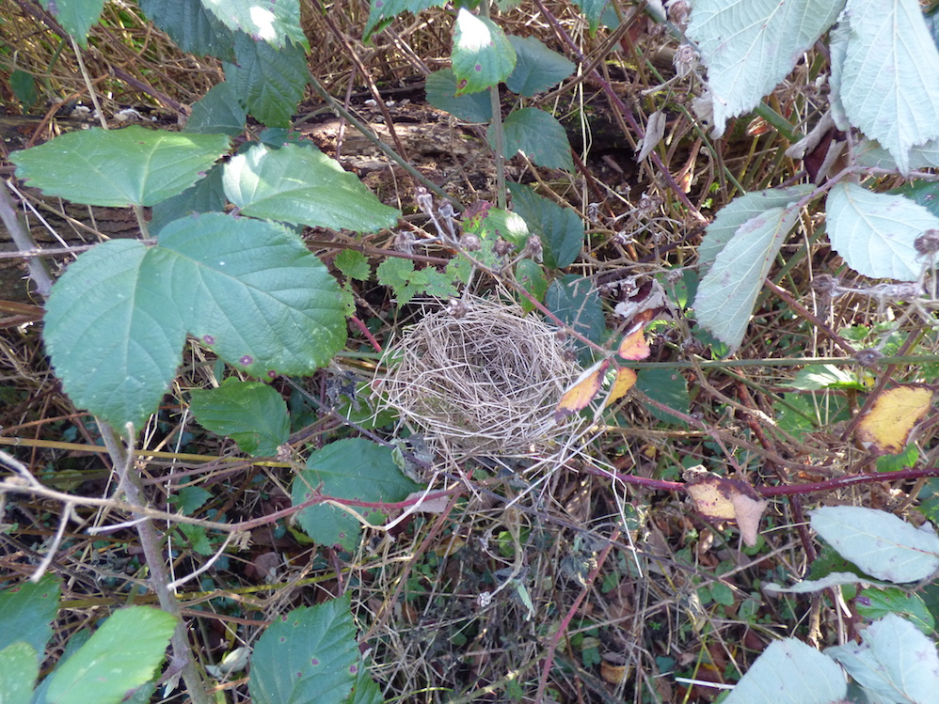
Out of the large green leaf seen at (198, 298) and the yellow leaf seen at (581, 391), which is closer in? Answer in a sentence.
Of the large green leaf seen at (198, 298) and the yellow leaf seen at (581, 391), the one in front from the camera's view is the large green leaf.

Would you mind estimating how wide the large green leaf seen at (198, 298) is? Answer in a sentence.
A grasp on the large green leaf seen at (198, 298) requires a jaw opening of about 81 mm.

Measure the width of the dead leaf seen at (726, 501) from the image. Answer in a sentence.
To grasp the dead leaf seen at (726, 501), the gripper must open about 27 mm.

